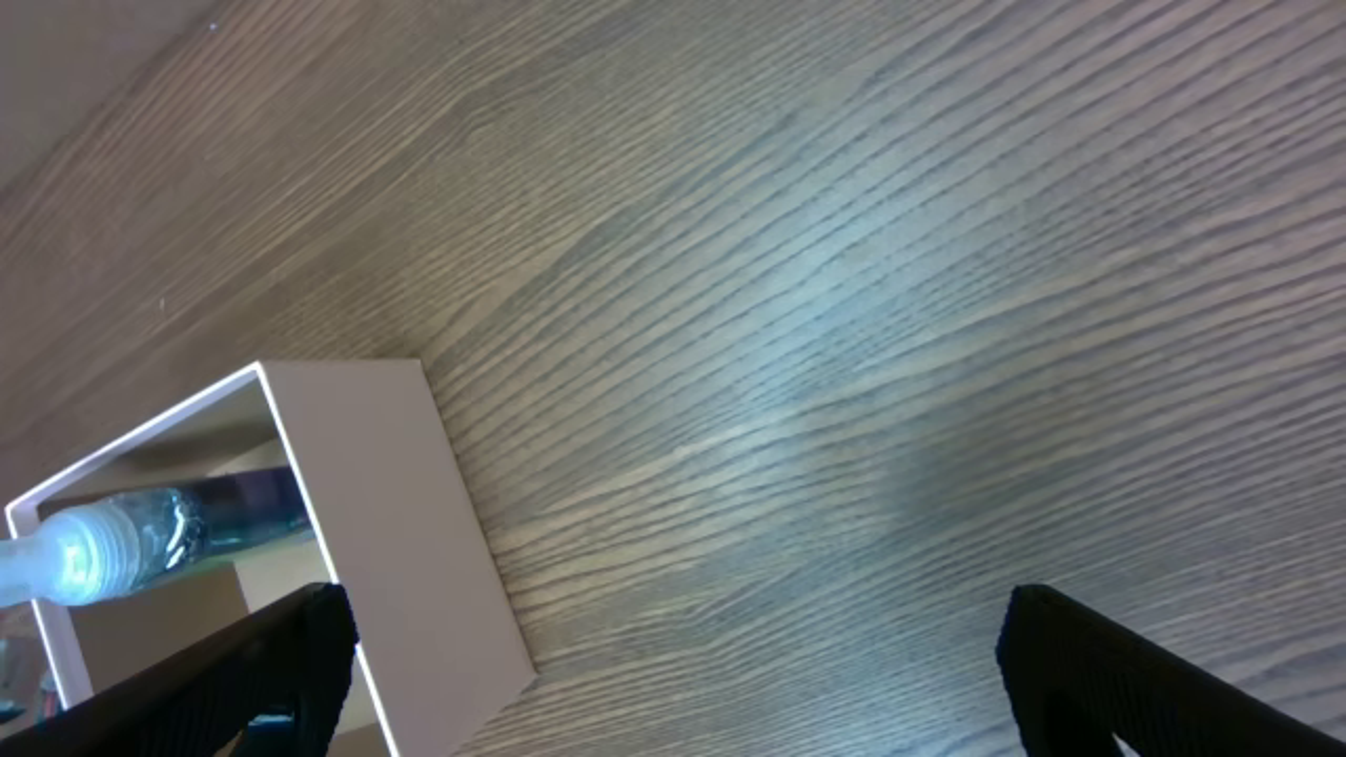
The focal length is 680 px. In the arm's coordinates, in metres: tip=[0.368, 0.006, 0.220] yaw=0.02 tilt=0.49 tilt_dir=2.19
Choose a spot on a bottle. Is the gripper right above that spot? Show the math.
Bottle: at (118, 543)
Spot straight below the gripper: (815, 439)
Offset right in the image ~ -0.285 m
Offset up in the image ~ -0.043 m
Image right, in the arm's axes = (cos(yaw), sin(yaw)) = (cos(0.02), sin(0.02)) = (1.000, 0.020)
Image up, in the arm's axes = (-sin(yaw), cos(yaw)) = (-0.020, 1.000)
Move = offset right * image right + offset up * image up = -0.285 * (1.000, 0.020) + (-0.043) * (-0.020, 1.000) = (-0.284, -0.049) m
Target = tip + move = (0.368, 0.006) + (-0.284, -0.049) = (0.084, -0.043) m
Distance to move = sqrt((-0.284)**2 + (-0.049)**2) = 0.288 m
Lined up (within 0.02 m)? 0.288 >= 0.02, so no
